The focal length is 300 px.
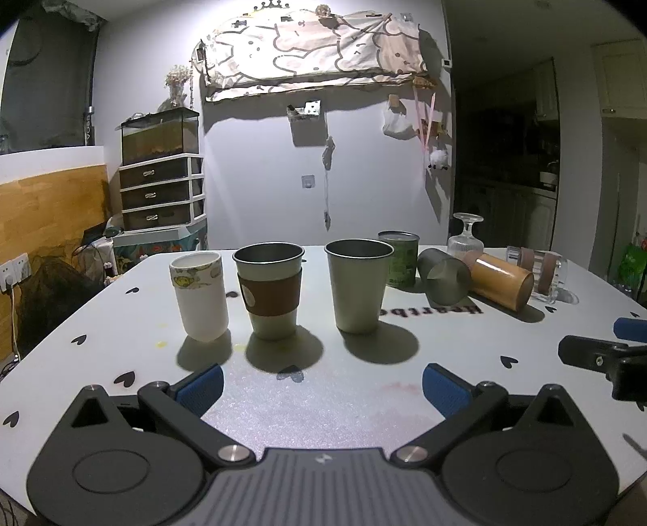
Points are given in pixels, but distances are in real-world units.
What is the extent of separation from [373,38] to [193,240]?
1.139 meters

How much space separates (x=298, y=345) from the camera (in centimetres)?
34.5

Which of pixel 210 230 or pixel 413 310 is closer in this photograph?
pixel 413 310

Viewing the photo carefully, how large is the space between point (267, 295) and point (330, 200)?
3.315 feet

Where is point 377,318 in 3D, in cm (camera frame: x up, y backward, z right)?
(-2.9, -37.4, 6.9)

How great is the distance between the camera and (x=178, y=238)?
3.241ft

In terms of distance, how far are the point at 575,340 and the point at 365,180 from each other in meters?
1.193

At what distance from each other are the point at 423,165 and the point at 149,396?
4.391 feet

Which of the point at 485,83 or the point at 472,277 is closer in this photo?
the point at 472,277

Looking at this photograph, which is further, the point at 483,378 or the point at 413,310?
the point at 413,310

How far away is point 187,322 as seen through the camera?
329 millimetres

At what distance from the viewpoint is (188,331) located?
338 millimetres

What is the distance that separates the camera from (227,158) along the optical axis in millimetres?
1150

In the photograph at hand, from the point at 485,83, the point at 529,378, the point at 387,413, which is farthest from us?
the point at 485,83

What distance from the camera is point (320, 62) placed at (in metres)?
0.951

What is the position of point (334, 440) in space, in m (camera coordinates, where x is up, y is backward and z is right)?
(-0.115, -0.221, 0.009)

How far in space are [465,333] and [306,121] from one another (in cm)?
108.7

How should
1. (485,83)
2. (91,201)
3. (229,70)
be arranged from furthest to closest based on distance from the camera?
(485,83) > (91,201) > (229,70)

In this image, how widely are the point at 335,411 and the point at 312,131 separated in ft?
3.804

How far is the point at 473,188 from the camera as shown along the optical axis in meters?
2.725

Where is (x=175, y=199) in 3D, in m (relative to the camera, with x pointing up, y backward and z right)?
(0.361, -1.005, -0.557)

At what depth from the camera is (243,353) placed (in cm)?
32.8

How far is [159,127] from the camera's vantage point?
3.011 ft
